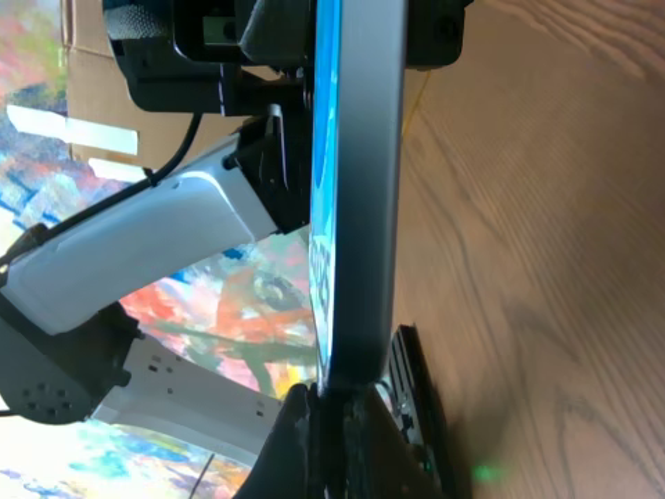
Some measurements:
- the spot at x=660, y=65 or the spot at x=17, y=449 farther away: spot at x=17, y=449
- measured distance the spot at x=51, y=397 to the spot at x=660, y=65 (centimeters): 50
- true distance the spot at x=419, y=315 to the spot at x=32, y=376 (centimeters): 46
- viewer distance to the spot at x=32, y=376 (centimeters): 30
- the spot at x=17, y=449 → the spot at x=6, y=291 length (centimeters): 147
